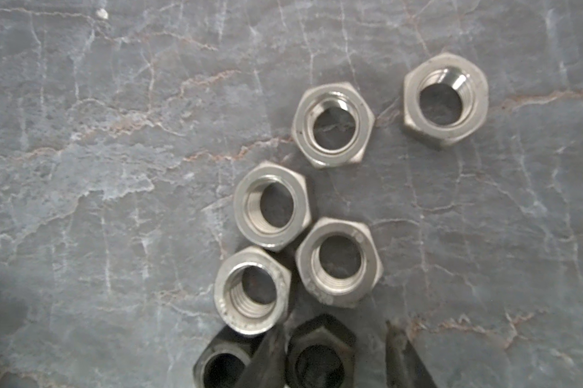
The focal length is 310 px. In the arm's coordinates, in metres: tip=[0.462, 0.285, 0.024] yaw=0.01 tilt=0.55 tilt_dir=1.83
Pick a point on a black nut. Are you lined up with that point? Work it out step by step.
Black nut: at (320, 358)
Spot straight below the gripper: (330, 348)
Gap right in the image ≈ -0.003 m
Gap up in the image ≈ -0.005 m
Image right, in the arm's axes = (cos(yaw), sin(yaw)) = (cos(0.01), sin(0.01)) = (1.000, 0.010)
Image up, in the arm's axes = (-sin(yaw), cos(yaw)) = (-0.010, 1.000)
Move = gap right × image right + gap up × image up = -0.003 × (1.000, 0.010) + (-0.005) × (-0.010, 1.000) = (-0.003, -0.005) m
Goal = tip + move = (0.462, 0.285) + (-0.003, -0.005) = (0.459, 0.280) m
Distance to move = √((-0.003)² + (-0.005)²) = 0.006 m
Lined up (within 0.02 m)? 0.006 < 0.02, so yes
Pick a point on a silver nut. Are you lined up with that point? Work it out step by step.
Silver nut: at (333, 96)
Spot straight below the gripper: (330, 348)
Gap right in the image ≈ 0.003 m
Gap up in the image ≈ 0.072 m
Image right, in the arm's axes = (cos(yaw), sin(yaw)) = (cos(0.01), sin(0.01)) = (1.000, 0.010)
Image up, in the arm's axes = (-sin(yaw), cos(yaw)) = (-0.010, 1.000)
Move = gap right × image right + gap up × image up = 0.003 × (1.000, 0.010) + 0.072 × (-0.010, 1.000) = (0.002, 0.072) m
Goal = tip + move = (0.462, 0.285) + (0.002, 0.072) = (0.464, 0.357) m
Distance to move = √(0.002² + 0.072²) = 0.072 m
Lined up (within 0.02 m)? 0.072 ≥ 0.02, so no
